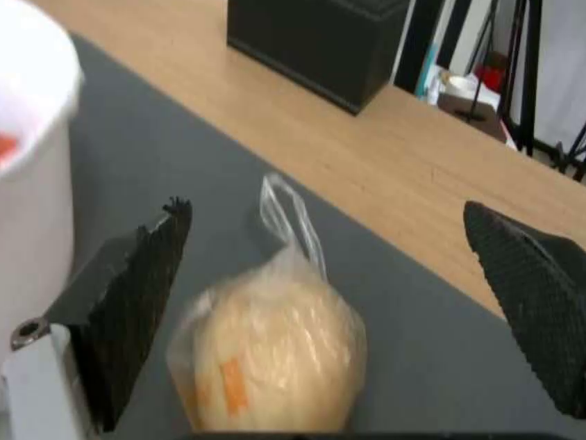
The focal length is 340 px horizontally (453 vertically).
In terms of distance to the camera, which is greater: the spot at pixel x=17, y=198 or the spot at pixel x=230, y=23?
The spot at pixel x=230, y=23

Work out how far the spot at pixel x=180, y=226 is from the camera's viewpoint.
Approximately 11.8 centimeters

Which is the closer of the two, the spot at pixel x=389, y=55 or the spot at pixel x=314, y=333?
The spot at pixel x=314, y=333

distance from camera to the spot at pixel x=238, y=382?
Approximately 14.3 centimeters

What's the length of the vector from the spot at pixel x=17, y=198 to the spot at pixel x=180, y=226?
Approximately 8.0 centimeters

